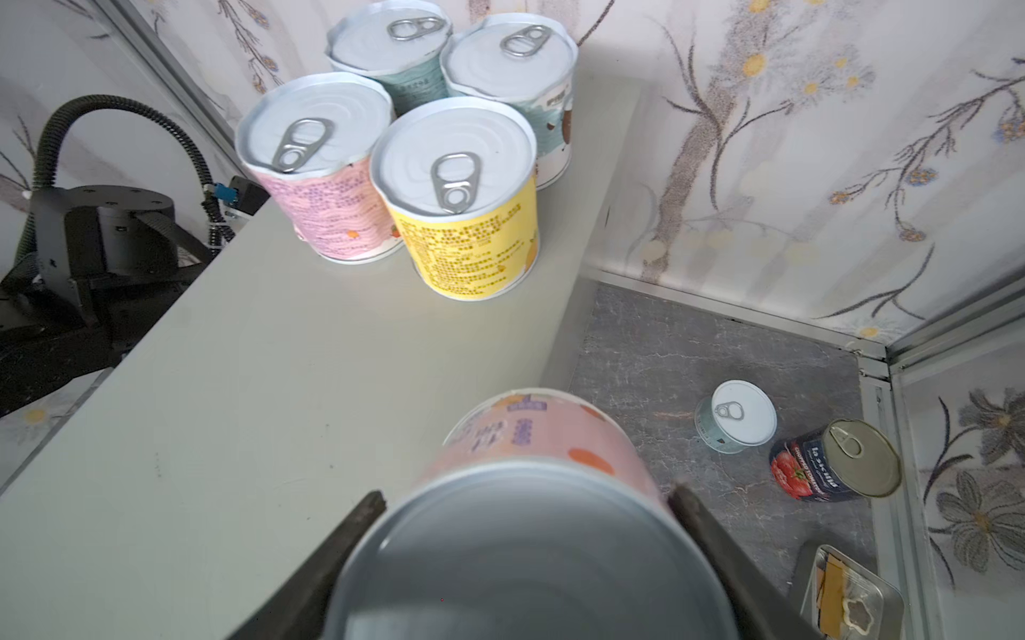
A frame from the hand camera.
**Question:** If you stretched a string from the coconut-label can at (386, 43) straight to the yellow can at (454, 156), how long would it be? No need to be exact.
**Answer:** 10 cm

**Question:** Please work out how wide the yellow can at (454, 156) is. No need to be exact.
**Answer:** 7 cm

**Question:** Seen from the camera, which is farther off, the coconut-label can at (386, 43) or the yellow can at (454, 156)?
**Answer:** The coconut-label can

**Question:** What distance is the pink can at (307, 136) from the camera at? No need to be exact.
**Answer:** 17 cm

